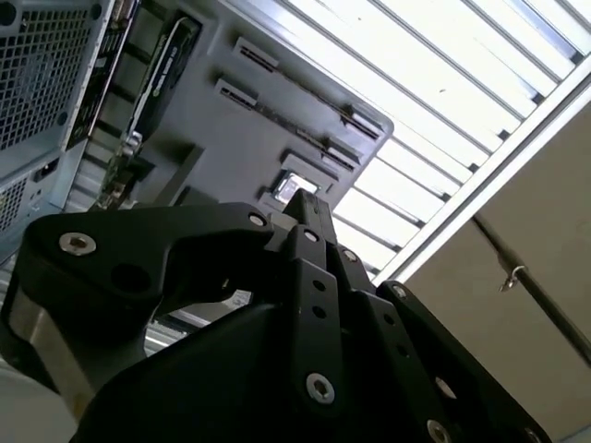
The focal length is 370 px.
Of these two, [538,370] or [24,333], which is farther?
[538,370]

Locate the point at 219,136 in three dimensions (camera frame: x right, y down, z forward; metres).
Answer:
(-0.071, -0.080, 0.343)

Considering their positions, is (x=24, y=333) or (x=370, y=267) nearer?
(x=24, y=333)

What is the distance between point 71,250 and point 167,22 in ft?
0.77

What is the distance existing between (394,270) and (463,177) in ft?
0.43

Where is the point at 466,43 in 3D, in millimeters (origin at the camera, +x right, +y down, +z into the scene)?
(147, -152, 309)

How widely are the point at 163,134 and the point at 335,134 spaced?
0.529 ft

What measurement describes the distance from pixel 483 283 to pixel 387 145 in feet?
4.54

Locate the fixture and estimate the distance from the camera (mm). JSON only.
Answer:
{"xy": [213, 139], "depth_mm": 345}

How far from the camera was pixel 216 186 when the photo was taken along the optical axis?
1.216 feet

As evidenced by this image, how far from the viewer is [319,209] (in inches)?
6.06

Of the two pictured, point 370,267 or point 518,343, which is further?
point 518,343

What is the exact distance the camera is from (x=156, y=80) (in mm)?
249

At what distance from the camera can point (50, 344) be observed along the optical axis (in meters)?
0.07

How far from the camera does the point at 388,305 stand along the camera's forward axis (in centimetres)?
9.9

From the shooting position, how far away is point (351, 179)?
365mm

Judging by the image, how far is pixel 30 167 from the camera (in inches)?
10.36

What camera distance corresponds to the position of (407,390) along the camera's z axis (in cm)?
6.9
